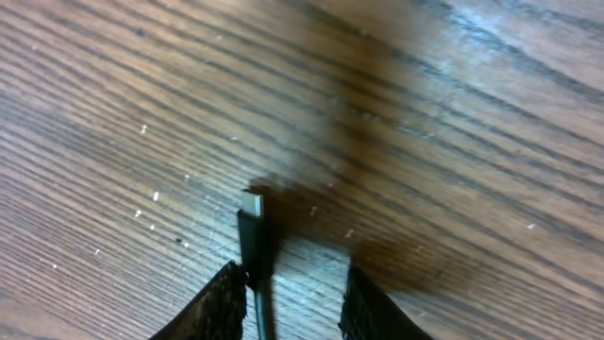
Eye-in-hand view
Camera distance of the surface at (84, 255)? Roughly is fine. 12 cm.
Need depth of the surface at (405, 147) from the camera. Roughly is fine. 8 cm.
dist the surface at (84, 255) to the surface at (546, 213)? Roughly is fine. 16 cm.
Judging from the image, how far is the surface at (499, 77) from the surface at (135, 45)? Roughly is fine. 10 cm.
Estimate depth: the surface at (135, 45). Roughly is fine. 9 cm.
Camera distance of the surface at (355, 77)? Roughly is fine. 8 cm.
